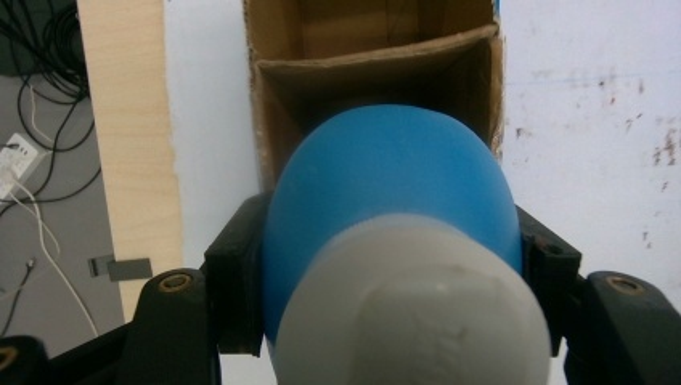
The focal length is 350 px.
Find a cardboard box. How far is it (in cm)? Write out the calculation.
Location: (376, 53)
Endpoints: (251, 95), (499, 76)
Size in the image = sqrt((499 - 251)^2 + (95 - 76)^2) = 249 px
True size ≈ 9.9 cm
Depth = focal length * true size / size in the image = 350 * 9.9 / 249 = 13.9 cm
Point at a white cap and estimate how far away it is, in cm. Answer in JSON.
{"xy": [415, 312], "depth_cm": 4.9}
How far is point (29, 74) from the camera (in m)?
1.017
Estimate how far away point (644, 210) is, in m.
0.299
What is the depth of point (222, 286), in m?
0.070
